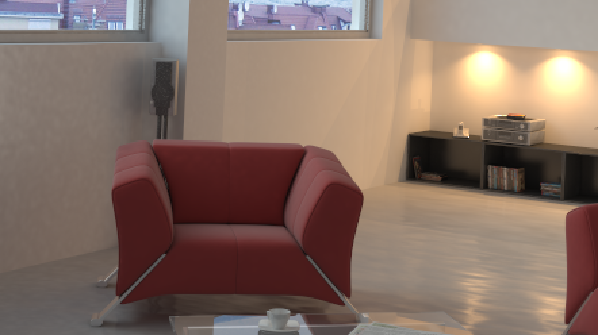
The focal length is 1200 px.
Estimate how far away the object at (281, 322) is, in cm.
441.4
